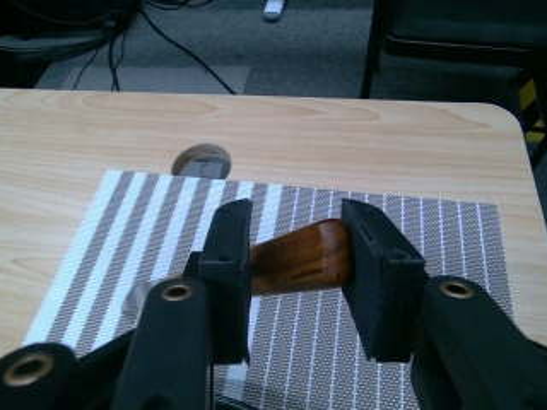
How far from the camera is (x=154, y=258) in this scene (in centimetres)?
26.3

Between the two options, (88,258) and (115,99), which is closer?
(88,258)

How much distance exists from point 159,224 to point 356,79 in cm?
116.7

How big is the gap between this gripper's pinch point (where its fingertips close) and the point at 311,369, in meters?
0.137

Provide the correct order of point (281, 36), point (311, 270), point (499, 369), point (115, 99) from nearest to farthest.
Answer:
point (499, 369) → point (311, 270) → point (115, 99) → point (281, 36)

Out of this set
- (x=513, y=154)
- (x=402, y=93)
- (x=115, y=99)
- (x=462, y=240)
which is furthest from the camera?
(x=402, y=93)

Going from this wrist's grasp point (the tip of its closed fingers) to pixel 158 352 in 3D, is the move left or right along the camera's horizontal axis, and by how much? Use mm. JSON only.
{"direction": "left", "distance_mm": 24}

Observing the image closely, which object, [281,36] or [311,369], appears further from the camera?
[281,36]

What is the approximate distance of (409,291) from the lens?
7.4 centimetres

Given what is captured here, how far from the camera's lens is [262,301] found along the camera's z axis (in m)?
0.240

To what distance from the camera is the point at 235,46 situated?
143.5 cm

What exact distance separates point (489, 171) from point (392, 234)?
9.43 inches

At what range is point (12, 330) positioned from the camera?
24.4cm

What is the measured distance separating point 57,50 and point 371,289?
1.758 metres

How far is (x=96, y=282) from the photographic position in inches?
10.13

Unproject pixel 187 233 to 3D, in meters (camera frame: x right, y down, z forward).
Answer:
(-0.064, 0.021, 0.272)

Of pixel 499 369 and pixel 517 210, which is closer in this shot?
pixel 499 369

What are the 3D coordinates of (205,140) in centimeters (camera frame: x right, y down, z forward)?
(-5.8, -5.5, 31.9)

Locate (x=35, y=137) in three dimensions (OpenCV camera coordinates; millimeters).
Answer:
(-223, -63, 340)

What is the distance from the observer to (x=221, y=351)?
0.077m

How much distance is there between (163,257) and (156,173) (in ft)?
0.256

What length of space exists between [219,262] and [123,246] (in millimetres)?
221

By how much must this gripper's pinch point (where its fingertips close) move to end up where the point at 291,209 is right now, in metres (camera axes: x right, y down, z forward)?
(0.007, -0.005, 0.163)

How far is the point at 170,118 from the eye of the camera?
13.28 inches

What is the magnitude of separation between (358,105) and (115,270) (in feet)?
0.783

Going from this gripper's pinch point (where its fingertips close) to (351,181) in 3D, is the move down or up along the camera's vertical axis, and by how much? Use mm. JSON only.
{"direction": "up", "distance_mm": 26}

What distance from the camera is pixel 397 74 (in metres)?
1.306
